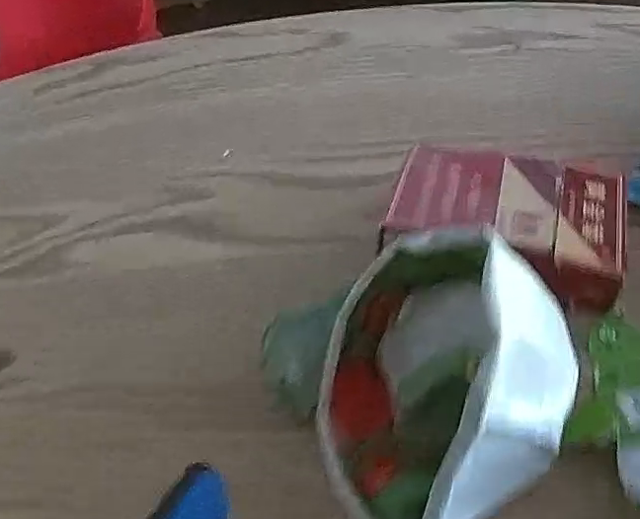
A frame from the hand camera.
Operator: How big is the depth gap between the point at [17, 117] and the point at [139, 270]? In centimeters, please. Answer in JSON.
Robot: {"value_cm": 13.8}
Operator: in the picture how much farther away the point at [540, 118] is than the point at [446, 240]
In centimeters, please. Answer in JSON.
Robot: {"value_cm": 13.5}
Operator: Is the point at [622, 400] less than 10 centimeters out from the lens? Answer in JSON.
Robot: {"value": false}
